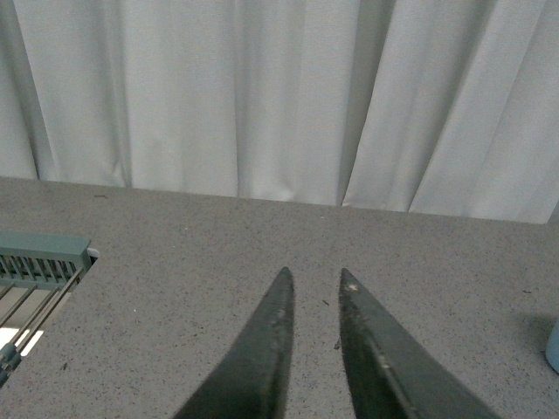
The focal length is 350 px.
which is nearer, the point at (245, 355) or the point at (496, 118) point at (245, 355)
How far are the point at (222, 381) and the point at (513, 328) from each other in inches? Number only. 19.8
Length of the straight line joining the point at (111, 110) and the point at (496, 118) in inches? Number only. 25.1
